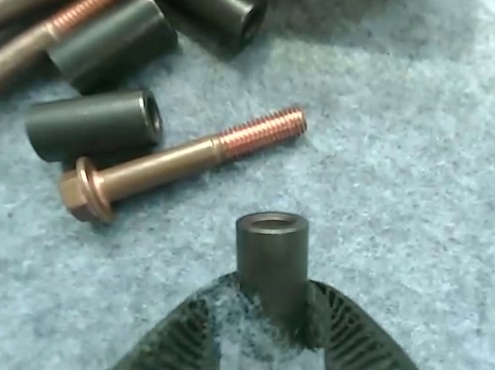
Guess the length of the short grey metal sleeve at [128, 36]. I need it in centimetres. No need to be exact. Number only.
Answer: 3
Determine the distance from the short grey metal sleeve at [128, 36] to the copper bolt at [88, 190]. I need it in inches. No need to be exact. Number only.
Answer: 2
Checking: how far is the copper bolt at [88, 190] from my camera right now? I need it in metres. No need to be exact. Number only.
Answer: 0.12
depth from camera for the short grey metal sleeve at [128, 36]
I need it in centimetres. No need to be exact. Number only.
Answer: 13
